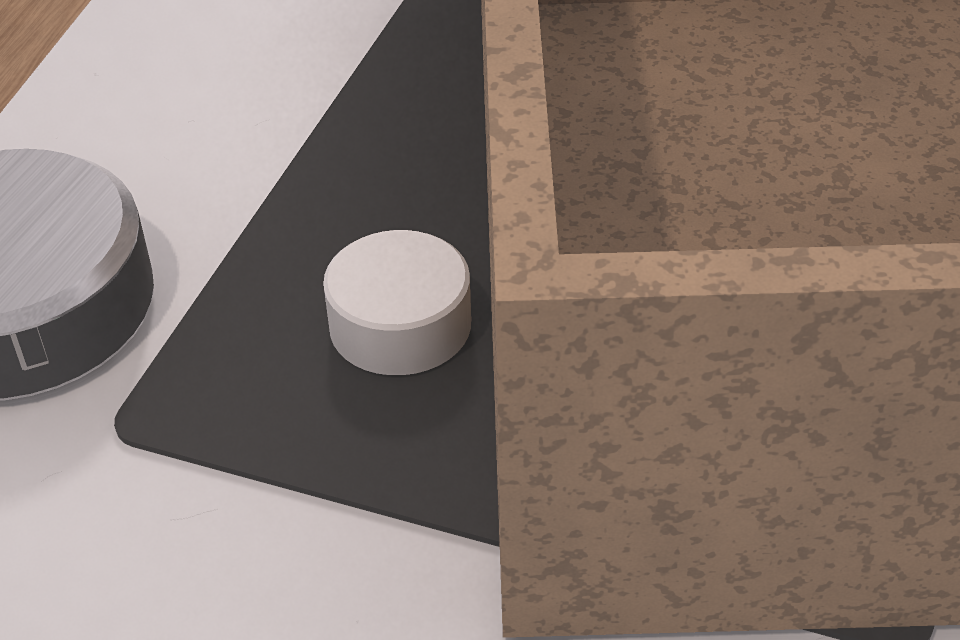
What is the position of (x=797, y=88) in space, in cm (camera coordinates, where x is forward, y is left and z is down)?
(54.1, -11.5, -8.4)

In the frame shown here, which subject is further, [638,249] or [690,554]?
[638,249]

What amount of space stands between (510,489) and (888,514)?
89mm

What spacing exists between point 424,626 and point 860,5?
321 millimetres

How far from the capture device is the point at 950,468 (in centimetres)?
33.7

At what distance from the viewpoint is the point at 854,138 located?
0.519 metres

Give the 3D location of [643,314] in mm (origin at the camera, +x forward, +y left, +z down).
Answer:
(301, -33, -1)

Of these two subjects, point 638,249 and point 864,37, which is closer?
point 638,249

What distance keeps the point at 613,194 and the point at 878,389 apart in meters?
0.196

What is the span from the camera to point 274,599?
395mm

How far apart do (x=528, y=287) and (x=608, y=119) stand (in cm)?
24.2

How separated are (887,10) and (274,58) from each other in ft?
0.777

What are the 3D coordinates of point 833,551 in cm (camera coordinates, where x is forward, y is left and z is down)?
(35.8, -8.5, 5.6)

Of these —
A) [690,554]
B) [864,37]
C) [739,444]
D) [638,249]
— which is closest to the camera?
[739,444]

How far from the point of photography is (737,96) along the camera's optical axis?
21.18 inches

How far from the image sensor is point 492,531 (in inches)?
15.98

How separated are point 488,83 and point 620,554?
11.6cm

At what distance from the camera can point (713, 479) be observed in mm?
338

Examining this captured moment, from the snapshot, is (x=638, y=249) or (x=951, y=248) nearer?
(x=951, y=248)

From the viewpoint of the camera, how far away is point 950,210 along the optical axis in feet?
1.611

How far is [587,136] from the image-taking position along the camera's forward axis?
523 millimetres

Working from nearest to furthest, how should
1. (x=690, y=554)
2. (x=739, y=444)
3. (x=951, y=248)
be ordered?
(x=951, y=248), (x=739, y=444), (x=690, y=554)

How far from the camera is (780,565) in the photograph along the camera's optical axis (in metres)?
0.362
